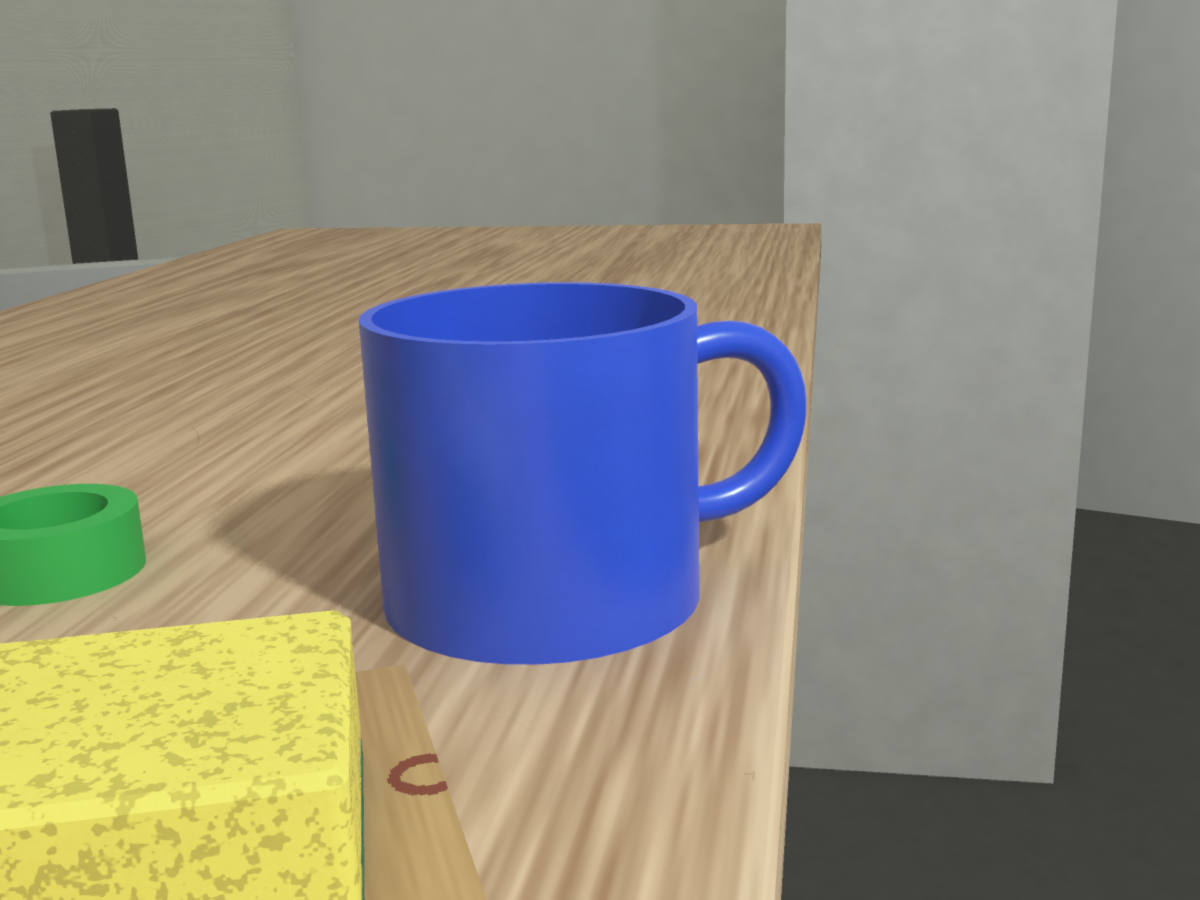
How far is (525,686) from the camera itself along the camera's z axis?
0.287 m

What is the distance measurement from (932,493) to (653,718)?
5.375ft

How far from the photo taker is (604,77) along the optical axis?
11.274 feet

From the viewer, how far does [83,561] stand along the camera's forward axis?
0.343 meters

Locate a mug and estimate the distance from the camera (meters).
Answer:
(552, 463), 0.284 meters

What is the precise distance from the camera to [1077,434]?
177.9 centimetres

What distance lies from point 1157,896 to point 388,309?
1.686 m

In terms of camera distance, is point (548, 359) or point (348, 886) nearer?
point (348, 886)

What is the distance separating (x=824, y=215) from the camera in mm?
1753

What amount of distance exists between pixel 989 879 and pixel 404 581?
1625 mm

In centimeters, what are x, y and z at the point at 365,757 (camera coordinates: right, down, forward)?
(-4.8, 6.3, 25.7)

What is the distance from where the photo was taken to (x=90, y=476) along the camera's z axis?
453 millimetres

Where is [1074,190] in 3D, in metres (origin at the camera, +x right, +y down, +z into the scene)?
(0.634, -0.347, 1.687)

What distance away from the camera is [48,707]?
0.692 ft

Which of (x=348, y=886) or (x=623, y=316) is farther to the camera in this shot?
(x=623, y=316)

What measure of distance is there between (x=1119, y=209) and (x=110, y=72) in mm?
2561

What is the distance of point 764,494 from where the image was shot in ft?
1.147
